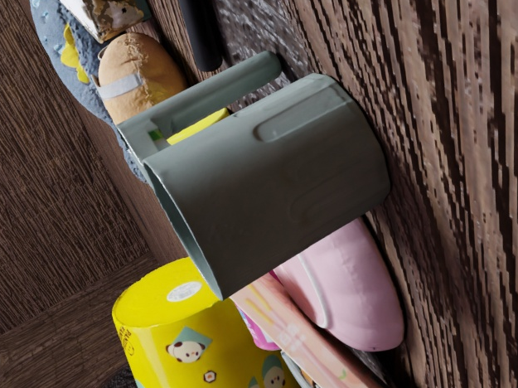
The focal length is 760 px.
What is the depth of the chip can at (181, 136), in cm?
66.0
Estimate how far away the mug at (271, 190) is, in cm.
40.7
